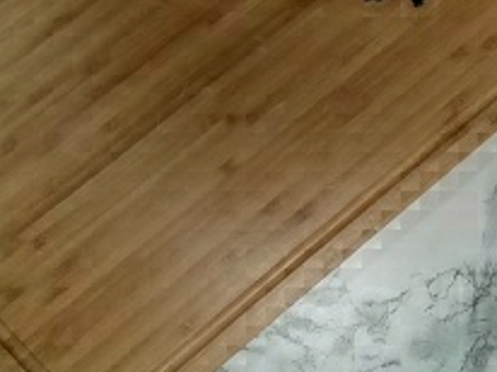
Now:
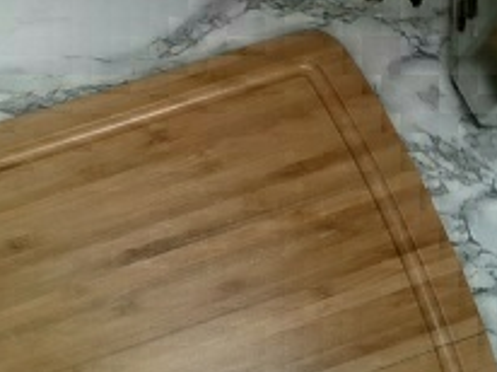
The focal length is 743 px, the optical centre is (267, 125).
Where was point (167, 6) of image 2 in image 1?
out of view
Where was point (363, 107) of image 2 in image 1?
out of view
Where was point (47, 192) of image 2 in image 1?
out of view
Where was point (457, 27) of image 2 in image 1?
out of view
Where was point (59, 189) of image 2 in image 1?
out of view
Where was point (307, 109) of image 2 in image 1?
out of view
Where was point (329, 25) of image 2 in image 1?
out of view
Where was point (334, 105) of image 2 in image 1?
out of view
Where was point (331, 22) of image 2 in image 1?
out of view
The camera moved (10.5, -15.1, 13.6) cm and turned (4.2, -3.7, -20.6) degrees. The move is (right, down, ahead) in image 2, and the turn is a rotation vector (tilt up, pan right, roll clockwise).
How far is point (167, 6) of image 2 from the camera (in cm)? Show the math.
Same point in image 1: out of view, so can't triangulate
Depth by eye: about 40.4 cm
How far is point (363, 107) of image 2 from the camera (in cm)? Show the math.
Same point in image 1: out of view, so can't triangulate
Depth by eye: about 37.1 cm
